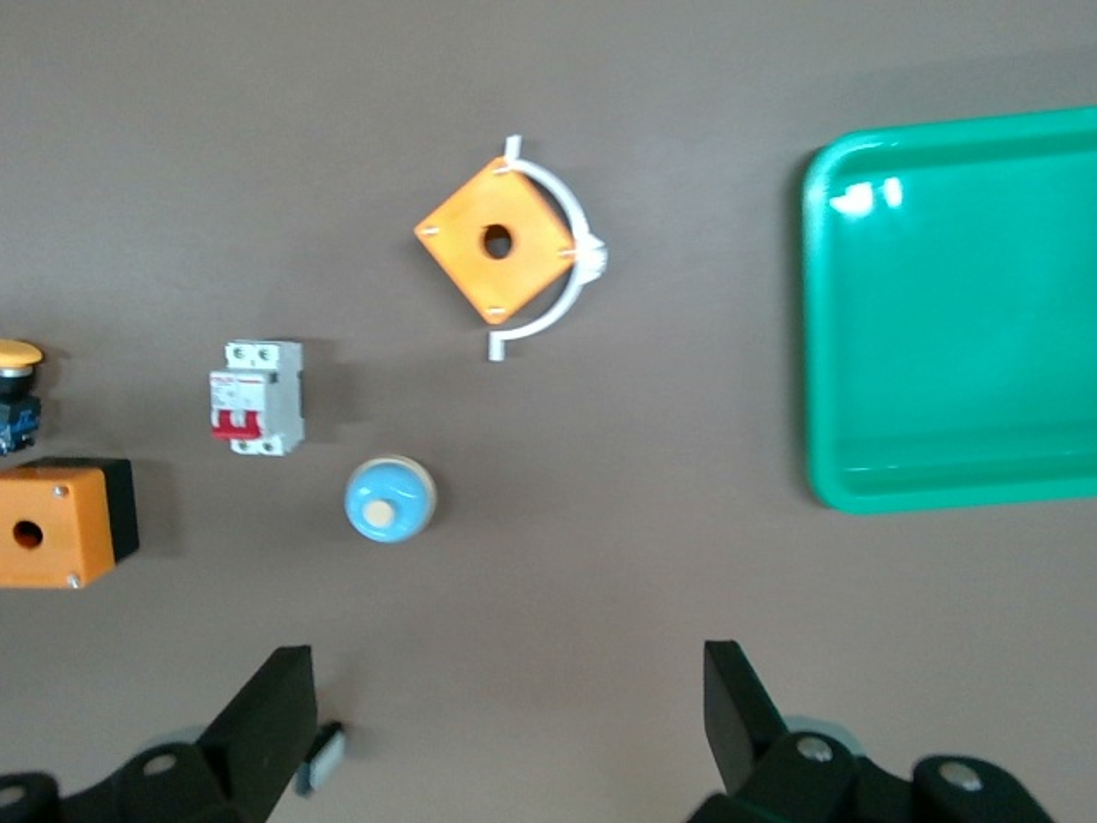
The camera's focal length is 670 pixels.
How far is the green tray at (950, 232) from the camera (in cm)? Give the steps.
Real span ≈ 26.0 cm
Edge pixels: (950, 122), (950, 504)
Apparent span = 504 - 122 = 382 px
Distance from the camera = focal length × real span / apparent span = 670 × 26.0 / 382 = 45.6 cm
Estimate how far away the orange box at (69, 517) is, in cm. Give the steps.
Real span ≈ 9.4 cm
Edge pixels: (69, 458), (69, 587)
Apparent span = 587 - 458 = 129 px
Distance from the camera = focal length × real span / apparent span = 670 × 9.4 / 129 = 48.8 cm
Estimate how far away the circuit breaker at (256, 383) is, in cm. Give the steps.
Real span ≈ 7.8 cm
Edge pixels: (255, 339), (258, 453)
Apparent span = √((258 - 255)² + (453 - 339)²) = 114 px
Distance from the camera = focal length × real span / apparent span = 670 × 7.8 / 114 = 45.8 cm
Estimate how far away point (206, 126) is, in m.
0.46
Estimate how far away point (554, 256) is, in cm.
41.2
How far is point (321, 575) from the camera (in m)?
0.53
